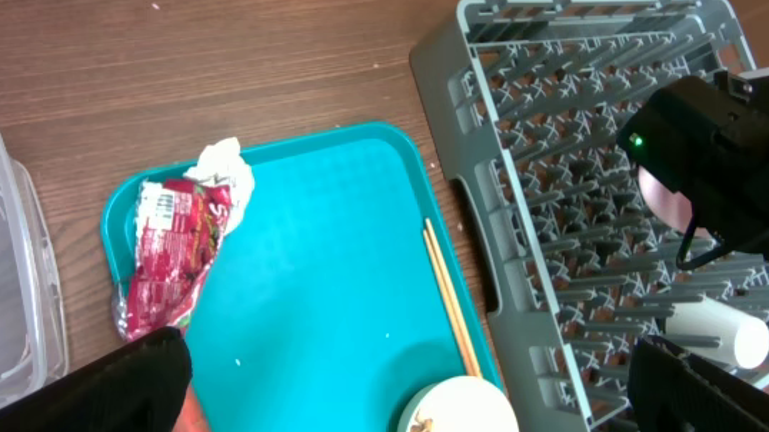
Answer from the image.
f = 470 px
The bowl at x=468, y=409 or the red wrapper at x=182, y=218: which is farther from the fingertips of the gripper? bowl
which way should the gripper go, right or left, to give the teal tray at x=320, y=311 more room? right
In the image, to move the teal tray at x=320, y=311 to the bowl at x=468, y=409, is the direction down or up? down
